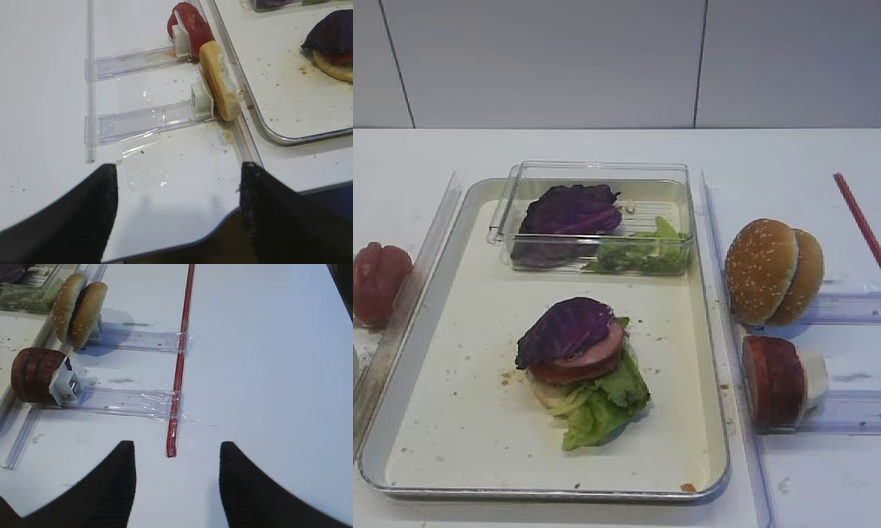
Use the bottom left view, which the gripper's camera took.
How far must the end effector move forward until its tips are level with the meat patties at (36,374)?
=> The meat patties at (36,374): 144 mm.
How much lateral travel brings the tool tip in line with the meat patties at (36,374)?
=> For the meat patties at (36,374): 135 mm to the left.
